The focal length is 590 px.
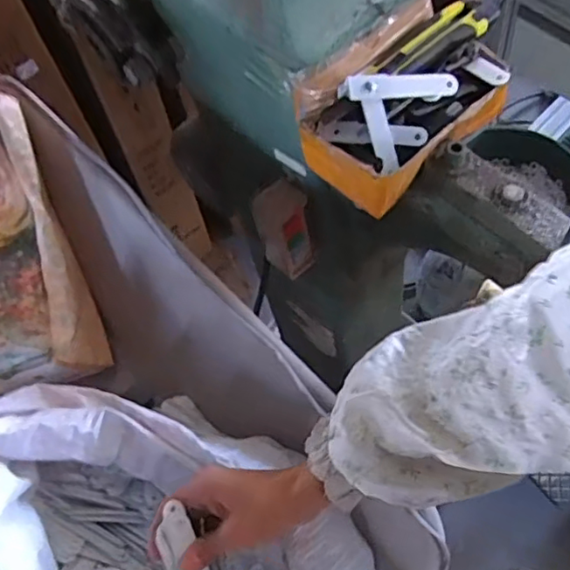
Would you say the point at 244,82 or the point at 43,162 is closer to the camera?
the point at 244,82

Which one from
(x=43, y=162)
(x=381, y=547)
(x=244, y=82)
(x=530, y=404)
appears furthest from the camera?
(x=43, y=162)

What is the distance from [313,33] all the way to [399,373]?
0.927 feet

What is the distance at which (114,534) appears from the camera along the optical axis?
603mm

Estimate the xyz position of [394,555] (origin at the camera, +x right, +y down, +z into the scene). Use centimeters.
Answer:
(9.7, 24.0, 48.5)

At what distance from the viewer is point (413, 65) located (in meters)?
0.554

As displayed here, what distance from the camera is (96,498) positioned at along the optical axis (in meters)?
0.616

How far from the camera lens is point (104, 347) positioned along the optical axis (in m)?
0.693

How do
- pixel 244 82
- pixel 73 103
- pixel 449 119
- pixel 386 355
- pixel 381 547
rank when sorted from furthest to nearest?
pixel 73 103, pixel 244 82, pixel 449 119, pixel 381 547, pixel 386 355

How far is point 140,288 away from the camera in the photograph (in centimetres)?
67.5

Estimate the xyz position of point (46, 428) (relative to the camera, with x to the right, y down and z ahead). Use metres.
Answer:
(-0.194, 0.126, 0.531)

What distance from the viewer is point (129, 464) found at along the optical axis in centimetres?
56.4

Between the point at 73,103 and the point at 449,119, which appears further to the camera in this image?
the point at 73,103

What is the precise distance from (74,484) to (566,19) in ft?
2.983

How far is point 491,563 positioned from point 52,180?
1073 mm

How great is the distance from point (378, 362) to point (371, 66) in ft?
0.928

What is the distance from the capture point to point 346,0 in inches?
20.36

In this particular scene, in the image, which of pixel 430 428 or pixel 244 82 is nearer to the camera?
pixel 430 428

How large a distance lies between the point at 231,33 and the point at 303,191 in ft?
0.534

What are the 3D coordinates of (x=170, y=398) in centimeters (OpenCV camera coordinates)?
(-11.7, 12.7, 65.7)

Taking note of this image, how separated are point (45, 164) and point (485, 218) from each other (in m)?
0.478

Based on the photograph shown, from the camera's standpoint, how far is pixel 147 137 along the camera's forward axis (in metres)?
1.287

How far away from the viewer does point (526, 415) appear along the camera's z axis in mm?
363
